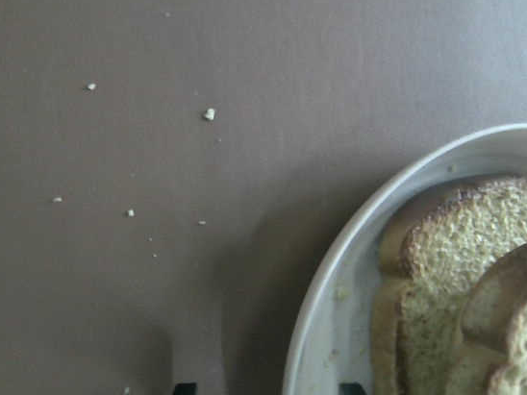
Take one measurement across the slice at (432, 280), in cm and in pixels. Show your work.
True size ≈ 8.9 cm
Edges: (374, 373), (499, 177)
Size in pixels = √((499 − 374)² + (373 − 177)²) = 232 px
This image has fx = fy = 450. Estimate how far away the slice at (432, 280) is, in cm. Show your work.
Depth = focal length × true size / size in pixels = 450 × 8.9 / 232 = 17.3 cm
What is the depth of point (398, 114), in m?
0.181
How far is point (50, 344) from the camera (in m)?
0.147
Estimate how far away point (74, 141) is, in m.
0.146
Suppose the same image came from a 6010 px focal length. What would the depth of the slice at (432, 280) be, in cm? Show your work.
Depth = focal length × true size / size in pixels = 6010 × 8.9 / 232 = 230.6 cm
